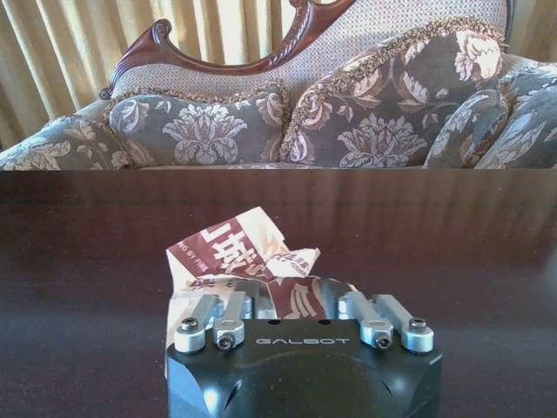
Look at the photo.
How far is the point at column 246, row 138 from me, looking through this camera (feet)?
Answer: About 4.3ft
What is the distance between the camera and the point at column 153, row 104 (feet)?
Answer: About 4.2ft
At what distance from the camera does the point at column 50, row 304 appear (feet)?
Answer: About 0.8ft
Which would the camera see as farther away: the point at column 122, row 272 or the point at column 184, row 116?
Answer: The point at column 184, row 116
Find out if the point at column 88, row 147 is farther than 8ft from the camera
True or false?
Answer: False
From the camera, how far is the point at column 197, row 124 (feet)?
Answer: About 4.3ft
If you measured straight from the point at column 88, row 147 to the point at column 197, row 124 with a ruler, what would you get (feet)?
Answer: About 1.3ft
